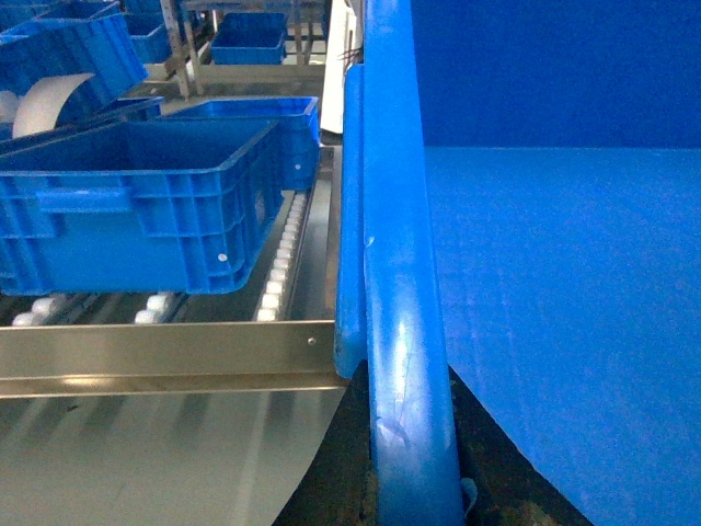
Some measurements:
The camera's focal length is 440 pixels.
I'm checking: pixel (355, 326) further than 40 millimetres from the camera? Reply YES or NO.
YES
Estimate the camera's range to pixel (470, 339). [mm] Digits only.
253
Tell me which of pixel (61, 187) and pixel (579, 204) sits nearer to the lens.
pixel (579, 204)
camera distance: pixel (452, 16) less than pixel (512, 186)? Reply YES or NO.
YES
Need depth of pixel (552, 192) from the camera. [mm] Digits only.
314
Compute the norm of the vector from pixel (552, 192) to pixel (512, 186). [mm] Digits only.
28
